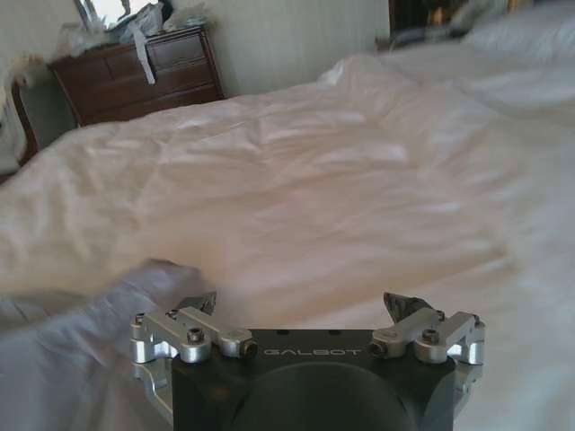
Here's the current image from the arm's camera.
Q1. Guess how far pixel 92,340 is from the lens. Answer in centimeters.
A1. Around 36 cm.

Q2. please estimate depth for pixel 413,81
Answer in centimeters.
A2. Around 87 cm.

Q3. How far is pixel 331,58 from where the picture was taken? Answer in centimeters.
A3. Around 320 cm.

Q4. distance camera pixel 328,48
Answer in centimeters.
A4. Around 318 cm.

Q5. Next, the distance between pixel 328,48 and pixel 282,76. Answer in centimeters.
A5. Around 48 cm.

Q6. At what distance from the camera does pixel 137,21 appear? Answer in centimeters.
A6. Around 250 cm.

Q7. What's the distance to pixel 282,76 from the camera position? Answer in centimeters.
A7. Around 326 cm.

